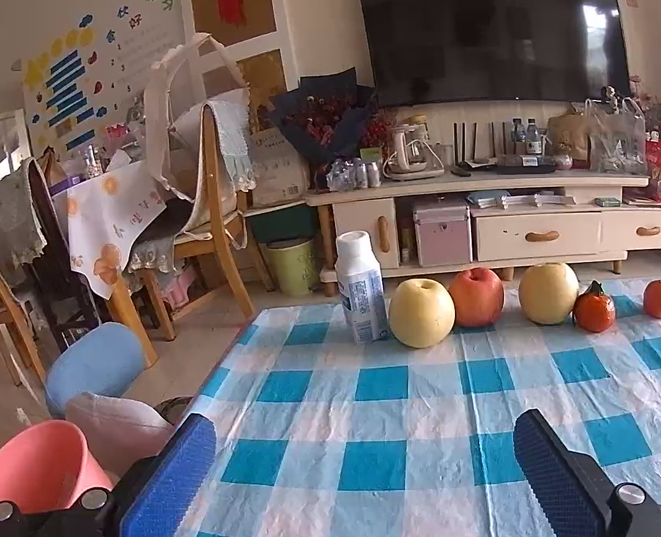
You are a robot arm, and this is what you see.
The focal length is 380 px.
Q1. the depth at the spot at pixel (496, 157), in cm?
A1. 152.5 centimeters.

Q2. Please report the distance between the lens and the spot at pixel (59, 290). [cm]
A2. 131.0 centimeters.

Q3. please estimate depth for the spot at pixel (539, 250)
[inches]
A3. 54.1 inches.

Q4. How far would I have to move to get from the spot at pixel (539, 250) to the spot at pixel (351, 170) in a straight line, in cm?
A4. 80.9 centimeters.

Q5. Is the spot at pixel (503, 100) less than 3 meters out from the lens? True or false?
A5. True.

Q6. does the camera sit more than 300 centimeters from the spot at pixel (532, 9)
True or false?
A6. False.

